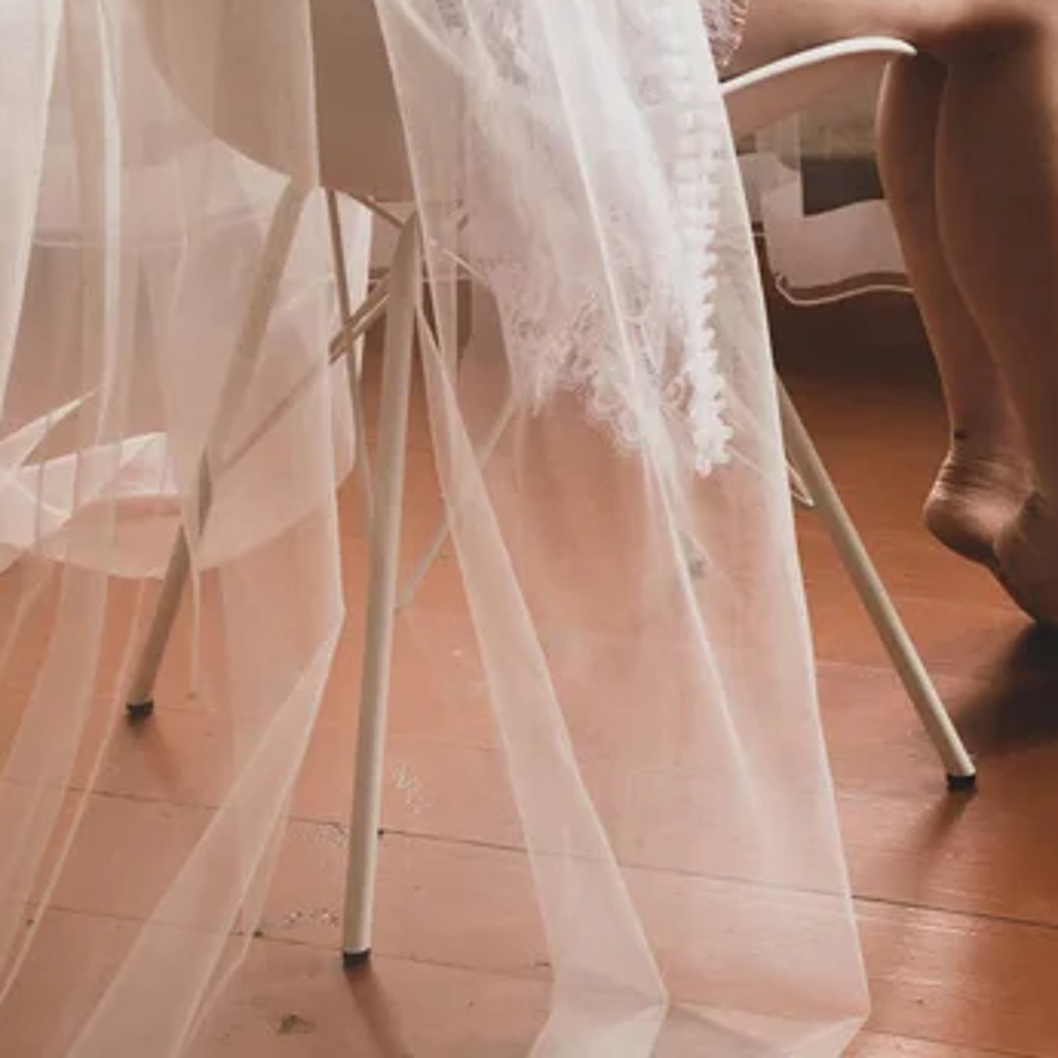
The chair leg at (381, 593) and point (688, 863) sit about 0.23 m from each other.
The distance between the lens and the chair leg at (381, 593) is 2.15 m.
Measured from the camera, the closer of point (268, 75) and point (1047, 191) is point (268, 75).
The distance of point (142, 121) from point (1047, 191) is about 0.57 m.
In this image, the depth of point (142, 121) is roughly 2.05 m.
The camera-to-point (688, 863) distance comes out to 2.09 m.
